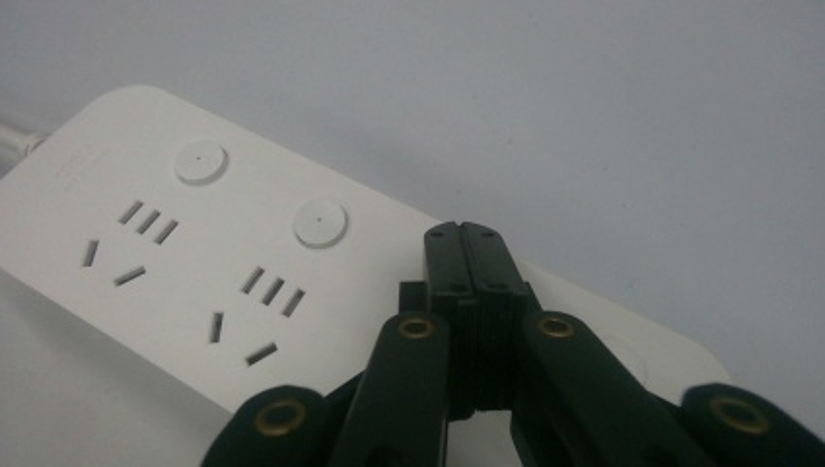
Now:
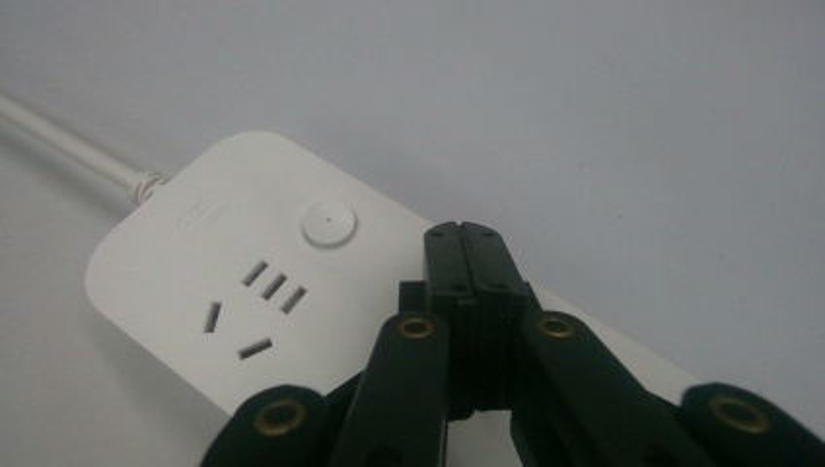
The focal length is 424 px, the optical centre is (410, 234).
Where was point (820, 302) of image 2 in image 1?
[694, 202]
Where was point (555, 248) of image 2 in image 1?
[445, 175]
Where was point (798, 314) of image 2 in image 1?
[673, 214]
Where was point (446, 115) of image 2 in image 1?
[343, 61]
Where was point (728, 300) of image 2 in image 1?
[609, 208]
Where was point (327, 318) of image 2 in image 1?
[196, 244]
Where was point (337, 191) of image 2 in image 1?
[210, 133]
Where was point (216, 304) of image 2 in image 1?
[95, 242]
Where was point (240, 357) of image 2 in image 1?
[116, 284]
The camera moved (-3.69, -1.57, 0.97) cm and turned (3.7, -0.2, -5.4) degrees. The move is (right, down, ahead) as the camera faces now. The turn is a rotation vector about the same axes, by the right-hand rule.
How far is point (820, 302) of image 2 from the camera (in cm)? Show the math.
In image 1: (694, 202)
Lens distortion: small
With the camera's turn undone = (694, 202) rotated by (-3.7, 0.2, 5.4) degrees = (696, 256)
Shift in x = 696 − 820 = -124 px
Pixels from centre = 696 − 410 = 286 px
Depth = (focal length × move right − pixels from centre × move ahead) / shift = (424 × (-3.69) − 286 × 0.97) / (-124) = (-1564.56 − 277.42) / (-124) = -1841.98 / (-124) = 14.9 cm
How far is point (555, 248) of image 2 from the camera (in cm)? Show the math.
In image 1: (445, 175)
Lens distortion: small
With the camera's turn undone = (445, 175) rotated by (-3.7, 0.2, 5.4) degrees = (450, 206)
Shift in x = 450 − 555 = -105 px
Pixels from centre = 450 − 410 = 40 px
Depth = (focal length × move right − pixels from centre × move ahead) / shift = (424 × (-3.69) − 40 × 0.97) / (-105) = (-1564.56 − 38.8) / (-105) = -1603.36 / (-105) = 15.3 cm
